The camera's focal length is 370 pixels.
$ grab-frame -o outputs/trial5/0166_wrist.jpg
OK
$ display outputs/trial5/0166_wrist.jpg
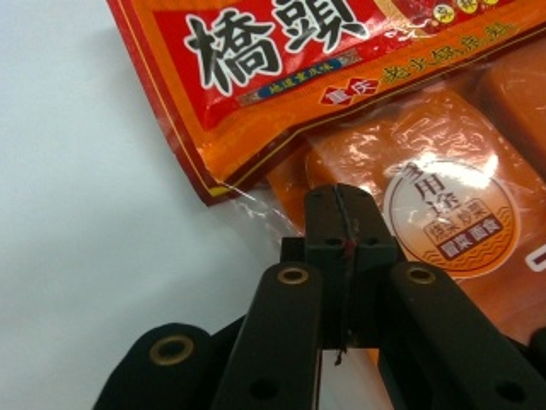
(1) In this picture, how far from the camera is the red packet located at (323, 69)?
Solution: It's 12.0 centimetres away.
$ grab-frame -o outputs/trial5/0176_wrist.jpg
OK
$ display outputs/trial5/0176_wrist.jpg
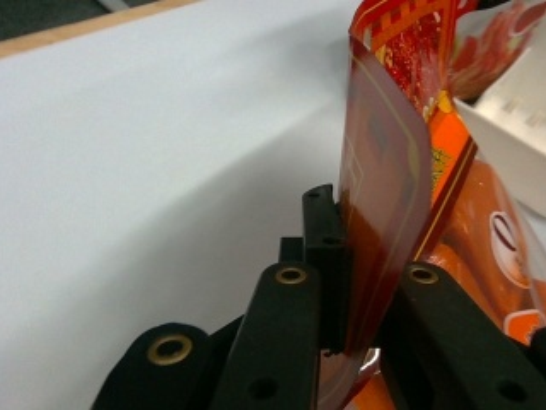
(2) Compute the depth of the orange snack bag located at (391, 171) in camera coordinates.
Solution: Approximately 6.7 centimetres.
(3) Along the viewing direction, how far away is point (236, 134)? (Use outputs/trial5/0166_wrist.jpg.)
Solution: Somewhere near 11.0 centimetres.
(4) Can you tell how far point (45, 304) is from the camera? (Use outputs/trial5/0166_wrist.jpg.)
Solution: 11.5 centimetres, roughly.
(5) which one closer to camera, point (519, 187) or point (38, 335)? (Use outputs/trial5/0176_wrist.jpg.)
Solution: Should be point (38, 335).
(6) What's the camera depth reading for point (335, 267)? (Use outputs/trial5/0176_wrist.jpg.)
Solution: Its depth is about 8.1 centimetres.
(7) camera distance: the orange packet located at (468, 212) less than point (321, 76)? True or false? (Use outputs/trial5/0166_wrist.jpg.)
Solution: True.
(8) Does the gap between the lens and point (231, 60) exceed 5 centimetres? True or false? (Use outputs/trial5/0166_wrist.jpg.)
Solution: True.
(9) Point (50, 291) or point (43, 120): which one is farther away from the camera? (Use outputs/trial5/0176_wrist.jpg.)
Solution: The more distant is point (43, 120).
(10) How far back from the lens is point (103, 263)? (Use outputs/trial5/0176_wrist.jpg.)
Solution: It's about 20.2 centimetres away.
